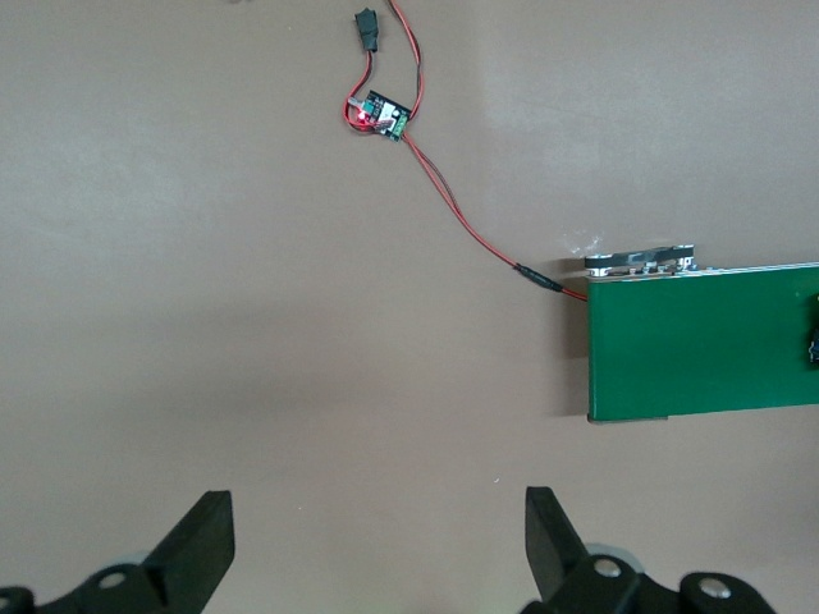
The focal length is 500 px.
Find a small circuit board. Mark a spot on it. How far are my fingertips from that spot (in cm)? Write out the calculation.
Where the fingertips would meet: pixel (382, 500), depth ≈ 16.4 cm
Small circuit board: pixel (379, 109), depth ≈ 51.8 cm
Ahead = object depth − fingertip depth = 51.8 − 16.4 = 35.4 cm
Right of the fingertips ≈ -2.5 cm
Down from the fingertips ≈ -27.5 cm
Straight-line distance = √(ahead² + right² + down²) = √(35.4² + (-2.5)² + (-27.5)²) = 44.9 cm
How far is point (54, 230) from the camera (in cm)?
55.3
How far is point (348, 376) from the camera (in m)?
0.587
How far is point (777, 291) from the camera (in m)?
0.491
